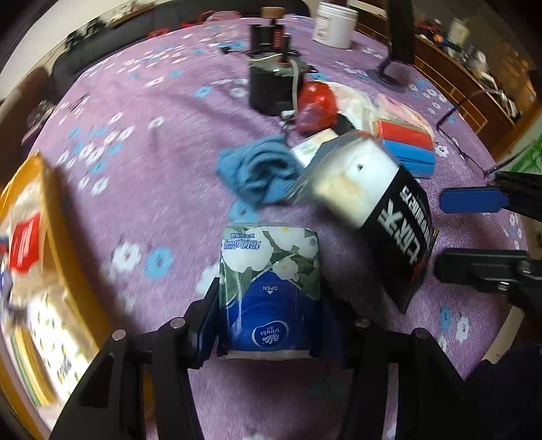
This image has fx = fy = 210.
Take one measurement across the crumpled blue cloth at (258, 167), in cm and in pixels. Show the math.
Physical size ~ 4.2 cm
Edge pixels: (251, 141), (270, 204)
Size in pixels = sqrt((270 - 251)**2 + (204 - 141)**2) = 66 px
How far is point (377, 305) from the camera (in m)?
0.126
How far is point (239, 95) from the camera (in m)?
0.200
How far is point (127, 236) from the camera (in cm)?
13.4
